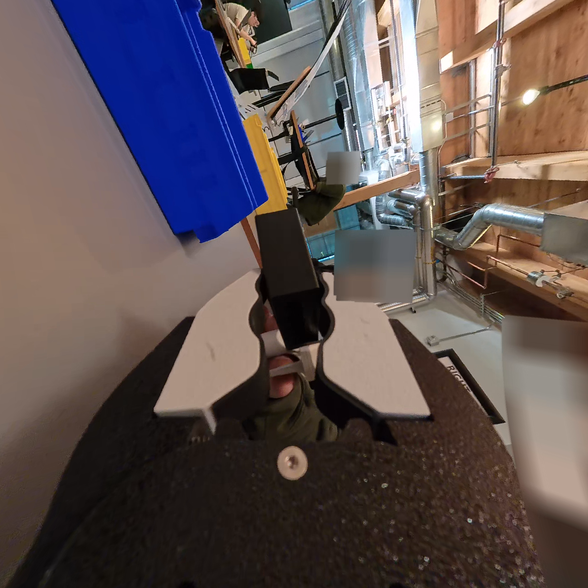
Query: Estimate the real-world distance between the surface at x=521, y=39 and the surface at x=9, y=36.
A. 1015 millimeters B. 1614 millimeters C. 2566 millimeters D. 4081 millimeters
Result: D. 4081 millimeters
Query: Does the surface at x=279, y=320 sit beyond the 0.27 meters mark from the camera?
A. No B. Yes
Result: A. No
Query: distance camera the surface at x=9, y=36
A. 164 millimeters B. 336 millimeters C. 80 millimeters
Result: A. 164 millimeters
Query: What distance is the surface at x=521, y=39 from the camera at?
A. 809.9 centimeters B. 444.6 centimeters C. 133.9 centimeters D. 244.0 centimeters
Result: D. 244.0 centimeters
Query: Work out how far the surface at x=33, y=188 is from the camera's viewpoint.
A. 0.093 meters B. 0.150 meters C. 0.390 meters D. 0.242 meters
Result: B. 0.150 meters
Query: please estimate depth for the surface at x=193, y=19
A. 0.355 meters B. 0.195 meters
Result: A. 0.355 meters
